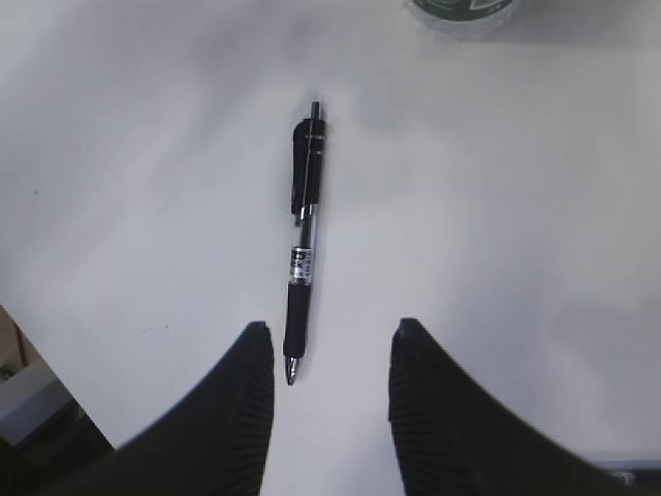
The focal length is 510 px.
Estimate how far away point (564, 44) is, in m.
0.242
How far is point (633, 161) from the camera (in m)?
0.239
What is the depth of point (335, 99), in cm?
26.3
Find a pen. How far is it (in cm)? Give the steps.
Position in the image: (311, 131)
Edges: (297, 370), (310, 116)
Apparent size = sqrt((310 - 297)^2 + (370 - 116)^2) = 254 px
Actual size ≈ 13.2 cm
Depth = focal length * actual size / apparent size = 510 * 13.2 / 254 = 26.5 cm
